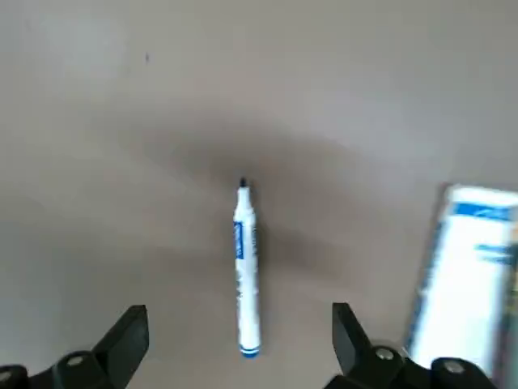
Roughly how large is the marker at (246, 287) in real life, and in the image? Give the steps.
True span ≈ 13.8 cm
Edges: (242, 178), (250, 357)
Span in the image = √((250 - 242)² + (357 - 178)²) = 179 px
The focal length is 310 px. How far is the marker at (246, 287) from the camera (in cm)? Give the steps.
Depth = focal length × true span / span in the image = 310 × 13.8 / 179 = 23.9 cm
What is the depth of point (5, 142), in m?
0.27
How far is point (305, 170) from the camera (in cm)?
22.3
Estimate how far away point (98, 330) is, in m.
0.28
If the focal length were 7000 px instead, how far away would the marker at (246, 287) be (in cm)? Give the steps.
Depth = focal length × true span / span in the image = 7000 × 13.8 / 179 = 539.7 cm
